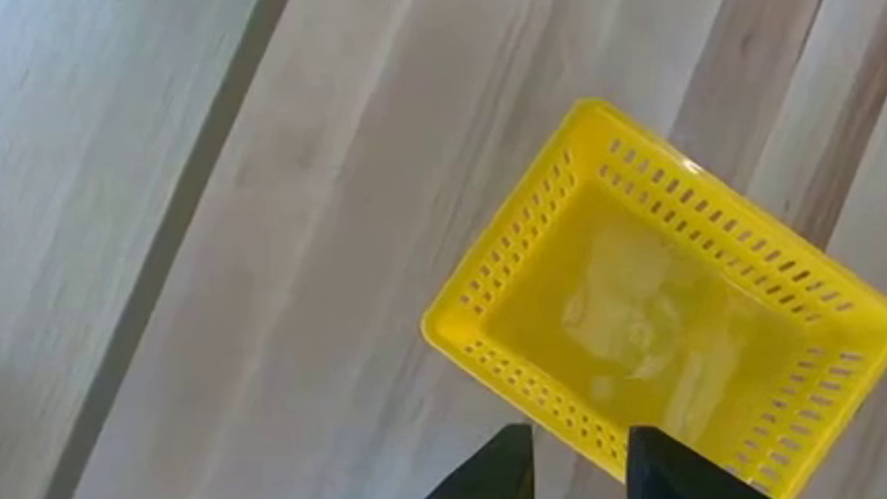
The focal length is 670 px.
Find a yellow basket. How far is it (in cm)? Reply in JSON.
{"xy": [642, 308], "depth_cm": 30.8}
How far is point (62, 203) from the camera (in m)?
0.164
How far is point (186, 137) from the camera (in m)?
0.164
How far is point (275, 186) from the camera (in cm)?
31.1
